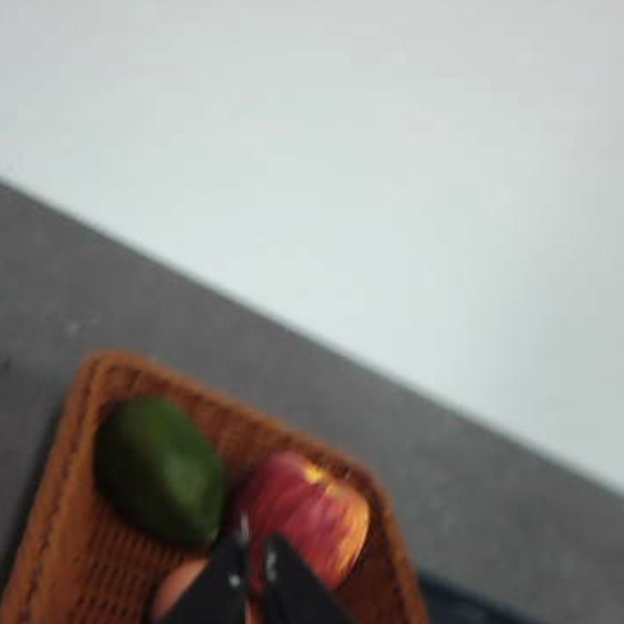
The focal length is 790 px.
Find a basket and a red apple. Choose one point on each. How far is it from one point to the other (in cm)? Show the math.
Basket: pixel (87, 574), depth ≈ 36.6 cm
Red apple: pixel (292, 499), depth ≈ 38.5 cm
Offset across the image ≈ 10.1 cm
Depth offset = 38.5 - 36.6 = 1.9 cm
Total distance = √(offset across the image² + depth offset²) = √(10.1² + 1.9²) = 10.3 cm
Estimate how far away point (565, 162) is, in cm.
71.2
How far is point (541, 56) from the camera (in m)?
0.665
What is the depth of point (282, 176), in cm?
70.8
